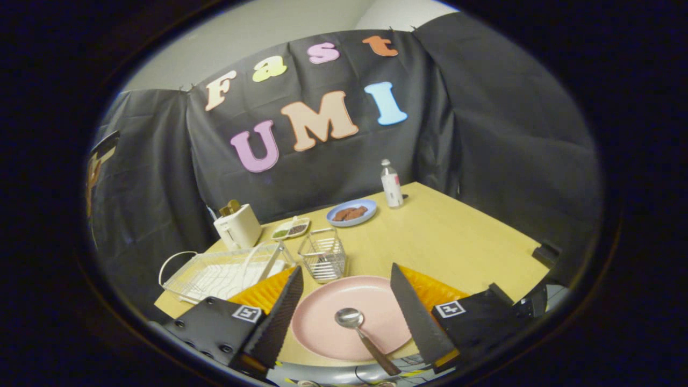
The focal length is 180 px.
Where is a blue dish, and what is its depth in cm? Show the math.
Position in the image: (362, 202)
Edge pixels: (327, 220), (376, 206)
Size in pixels = √((376 − 327)² + (220 − 206)²) = 51 px
Real size ≈ 19.5 cm
Distance = focal length × real size / size in pixels = 180 × 19.5 / 51 = 68.8 cm
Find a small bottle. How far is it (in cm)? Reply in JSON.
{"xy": [390, 178], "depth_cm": 58.1}
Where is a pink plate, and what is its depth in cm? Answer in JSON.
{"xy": [362, 292], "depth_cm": 28.6}
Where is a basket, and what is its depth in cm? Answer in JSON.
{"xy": [330, 264], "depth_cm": 34.6}
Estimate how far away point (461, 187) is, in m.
0.89
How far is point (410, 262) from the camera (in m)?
0.35
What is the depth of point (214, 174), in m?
0.88
